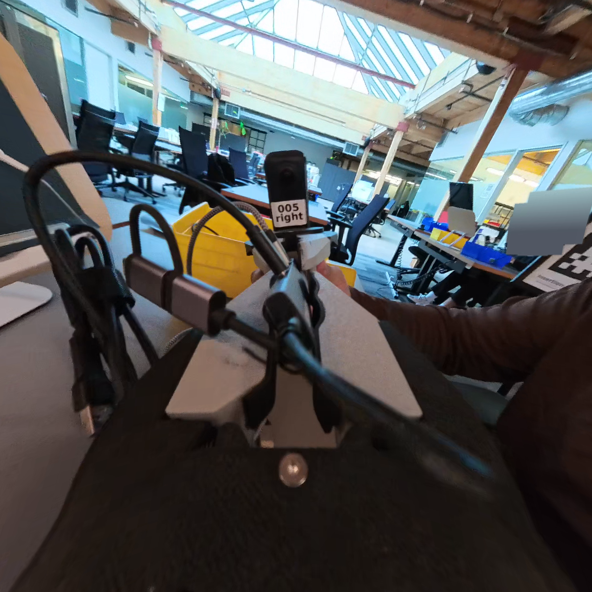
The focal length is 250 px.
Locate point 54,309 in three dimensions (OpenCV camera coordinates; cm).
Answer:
(-27.7, 1.5, 28.5)

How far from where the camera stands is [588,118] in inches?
136.06

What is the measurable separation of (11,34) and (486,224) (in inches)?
216.37

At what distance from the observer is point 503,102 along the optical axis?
131.92 inches

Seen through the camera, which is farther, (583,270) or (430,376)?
(583,270)

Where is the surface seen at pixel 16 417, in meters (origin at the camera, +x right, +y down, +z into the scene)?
(-0.205, 0.089, 0.182)

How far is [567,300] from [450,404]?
40.0cm

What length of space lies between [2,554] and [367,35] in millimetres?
7135

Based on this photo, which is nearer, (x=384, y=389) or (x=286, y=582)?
(x=286, y=582)

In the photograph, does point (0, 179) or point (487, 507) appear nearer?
point (487, 507)

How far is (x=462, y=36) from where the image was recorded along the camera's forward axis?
3115mm

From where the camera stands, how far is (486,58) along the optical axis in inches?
127.26

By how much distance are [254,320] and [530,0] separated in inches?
203.37

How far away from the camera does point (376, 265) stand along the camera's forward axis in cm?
402.1

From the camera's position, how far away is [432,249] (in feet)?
8.273

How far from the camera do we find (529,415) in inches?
12.67

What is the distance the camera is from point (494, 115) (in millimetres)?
3409
